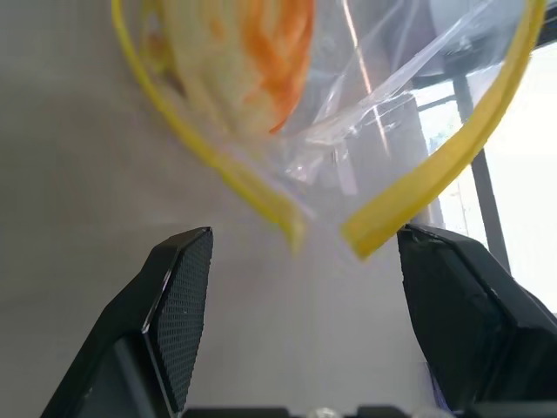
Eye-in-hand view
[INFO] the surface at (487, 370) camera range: 0.062 m
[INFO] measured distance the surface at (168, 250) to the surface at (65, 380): 0.031 m
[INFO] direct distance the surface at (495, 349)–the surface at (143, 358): 0.063 m
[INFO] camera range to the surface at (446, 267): 0.071 m
